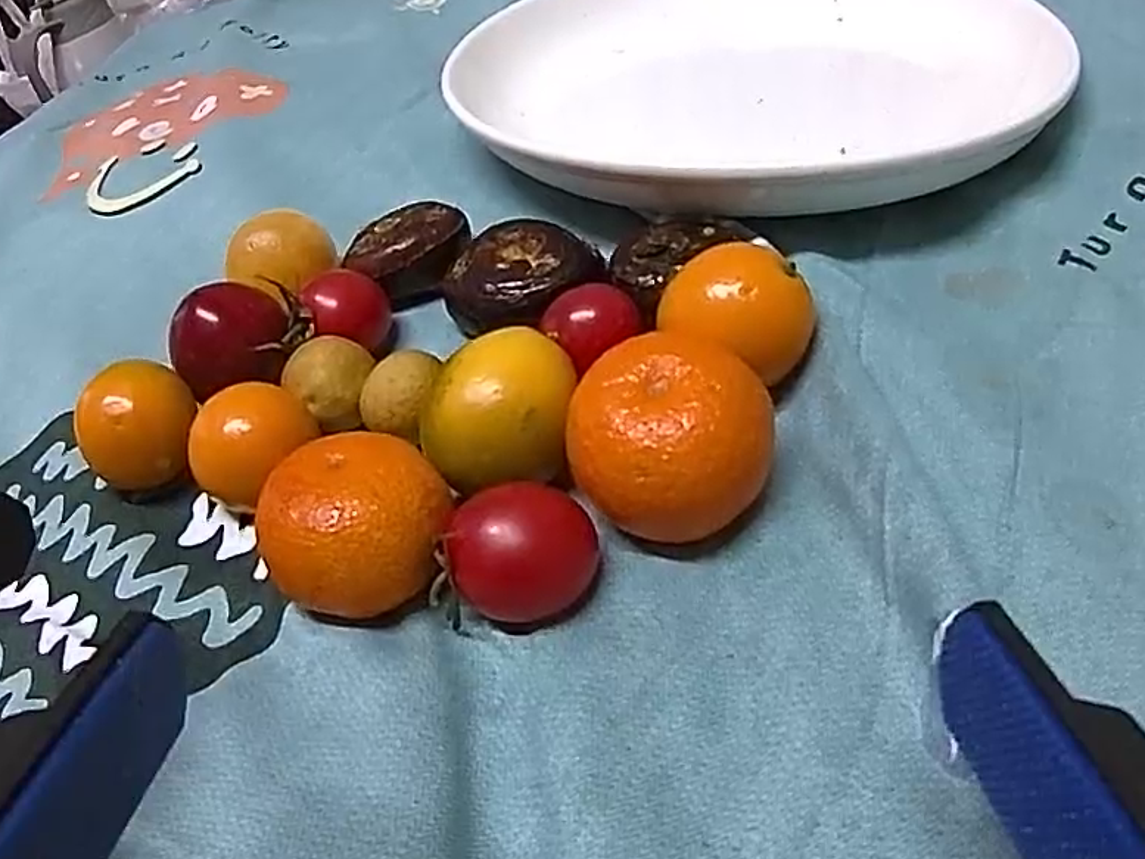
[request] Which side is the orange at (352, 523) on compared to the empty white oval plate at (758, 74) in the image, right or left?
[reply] Left.
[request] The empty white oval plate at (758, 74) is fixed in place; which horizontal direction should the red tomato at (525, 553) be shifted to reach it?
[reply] Right.
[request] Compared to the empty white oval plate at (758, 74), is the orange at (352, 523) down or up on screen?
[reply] Down.
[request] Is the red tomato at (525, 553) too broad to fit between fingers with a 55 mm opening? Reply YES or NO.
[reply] NO.
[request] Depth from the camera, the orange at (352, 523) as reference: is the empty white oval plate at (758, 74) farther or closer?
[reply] Farther.
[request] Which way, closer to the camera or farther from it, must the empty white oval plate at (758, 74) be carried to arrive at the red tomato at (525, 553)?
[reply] Closer.
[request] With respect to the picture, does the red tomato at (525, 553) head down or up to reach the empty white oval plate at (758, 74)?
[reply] Up.
